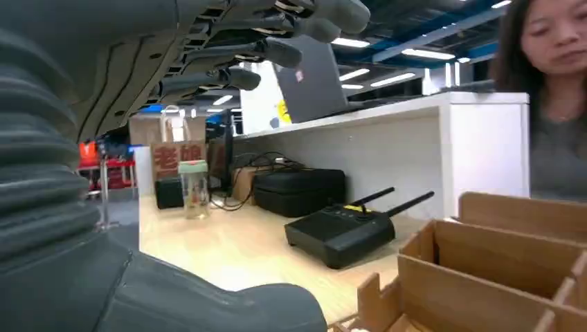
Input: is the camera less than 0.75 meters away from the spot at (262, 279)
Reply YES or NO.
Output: YES
